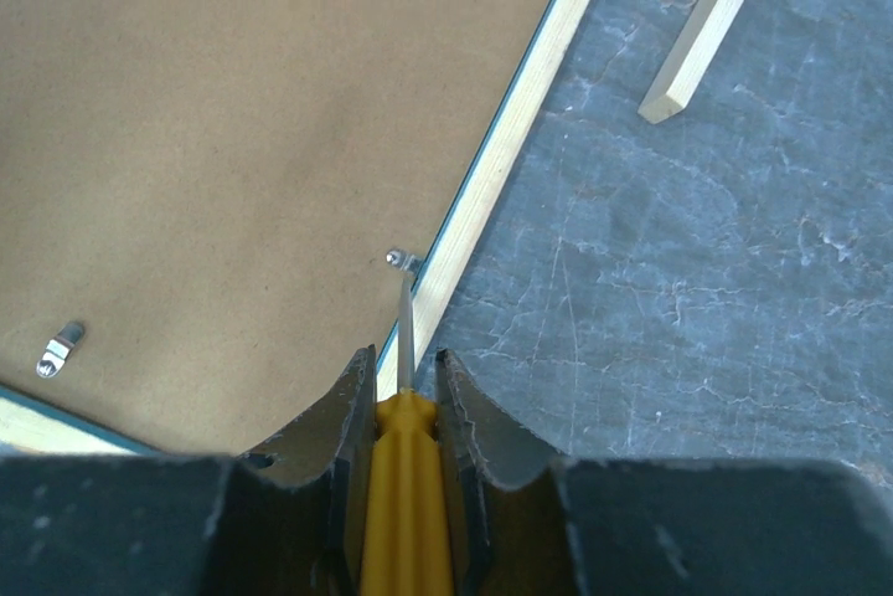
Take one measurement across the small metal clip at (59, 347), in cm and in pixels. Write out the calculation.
True size: about 2.6 cm
Edges: (41, 377), (77, 321)
Size in pixels = sqrt((77 - 41)^2 + (377 - 321)^2) = 67 px
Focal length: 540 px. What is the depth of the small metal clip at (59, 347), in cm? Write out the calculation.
Depth = focal length * true size / size in pixels = 540 * 2.6 / 67 = 21.0 cm
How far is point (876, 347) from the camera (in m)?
0.298
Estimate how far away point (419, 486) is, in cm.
9.3
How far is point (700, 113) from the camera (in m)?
0.280
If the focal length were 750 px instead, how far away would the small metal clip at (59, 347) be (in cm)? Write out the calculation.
Depth = focal length * true size / size in pixels = 750 * 2.6 / 67 = 29.1 cm
